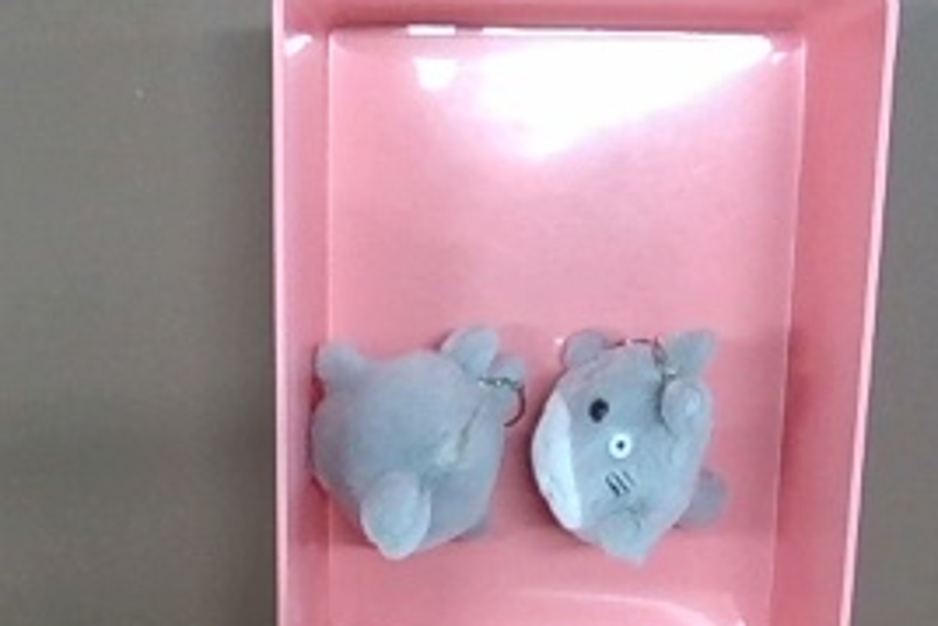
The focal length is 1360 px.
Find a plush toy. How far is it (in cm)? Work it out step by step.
Position in the image: (628, 424)
Endpoints: (628, 344), (628, 557)
Span in pixels = 557 - 344 = 213 px
Physical span: about 9.2 cm
Distance = focal length * physical span / span in pixels = 1360 * 9.2 / 213 = 58.7 cm
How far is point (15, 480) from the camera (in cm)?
67.1
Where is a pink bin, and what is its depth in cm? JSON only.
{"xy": [540, 155], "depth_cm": 62.6}
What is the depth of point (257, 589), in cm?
67.8
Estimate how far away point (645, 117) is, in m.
0.620
